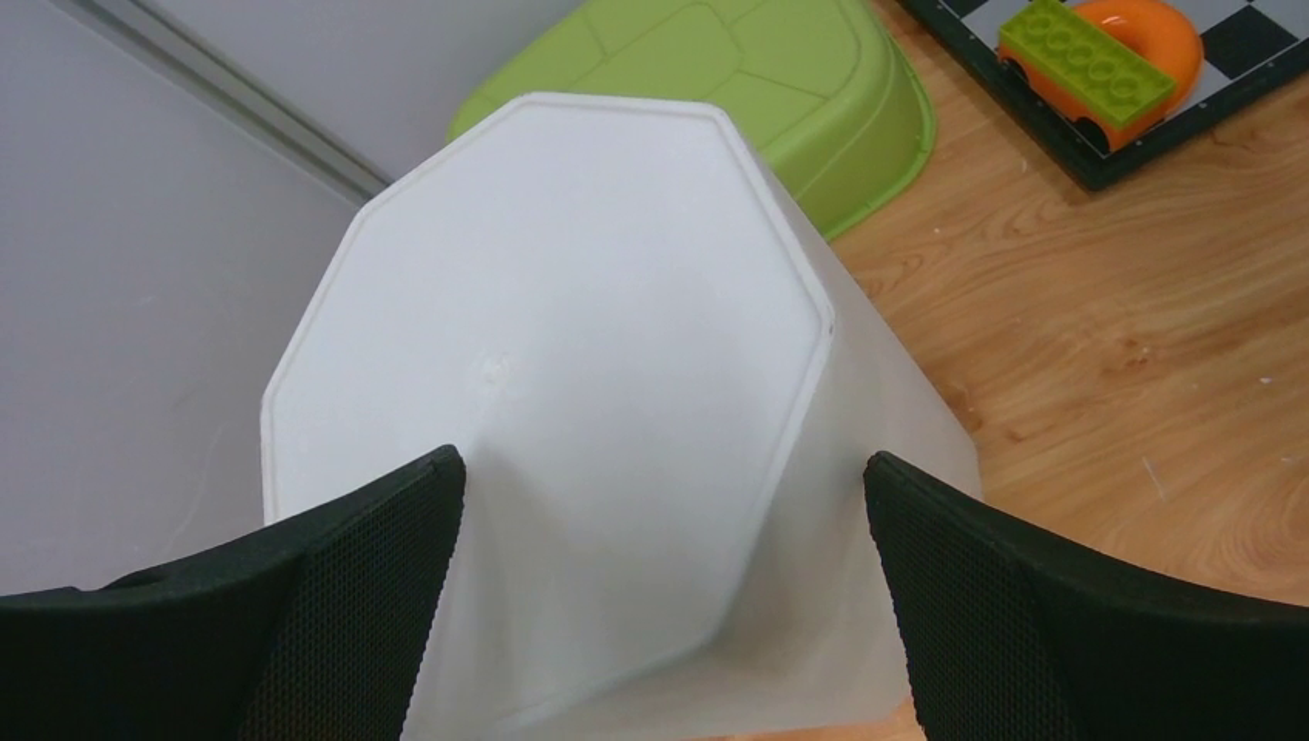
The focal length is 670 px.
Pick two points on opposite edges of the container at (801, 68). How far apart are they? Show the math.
Actual size: about 30.8 cm
Edge pixels: (539, 37), (931, 141)
Size in pixels = sqrt((931 - 539)^2 + (141 - 37)^2) = 406 px
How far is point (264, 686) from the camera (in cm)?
7.7
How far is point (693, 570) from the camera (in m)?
0.121
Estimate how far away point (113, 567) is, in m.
0.315
